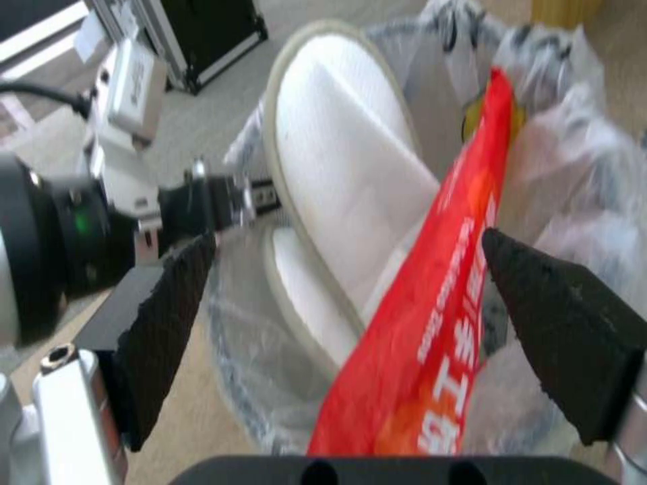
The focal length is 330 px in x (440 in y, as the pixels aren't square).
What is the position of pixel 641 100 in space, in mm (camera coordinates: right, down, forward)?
(609, -204, 618)

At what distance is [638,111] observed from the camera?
1.977 ft

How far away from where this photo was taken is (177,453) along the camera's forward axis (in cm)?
51.3

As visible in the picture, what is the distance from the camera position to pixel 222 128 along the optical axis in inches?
45.45

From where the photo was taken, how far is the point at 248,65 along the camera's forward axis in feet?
4.876

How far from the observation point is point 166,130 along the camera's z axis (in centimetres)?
131.0

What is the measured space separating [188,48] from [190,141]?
0.445 metres

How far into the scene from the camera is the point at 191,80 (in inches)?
56.94

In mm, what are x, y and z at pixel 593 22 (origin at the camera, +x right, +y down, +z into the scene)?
(687, -420, 822)

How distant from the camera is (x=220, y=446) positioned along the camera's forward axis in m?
0.499

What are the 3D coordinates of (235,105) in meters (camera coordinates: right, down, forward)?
(-0.343, -0.394, 1.250)

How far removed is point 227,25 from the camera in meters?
1.494

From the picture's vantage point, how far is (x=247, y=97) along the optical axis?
1.262 m
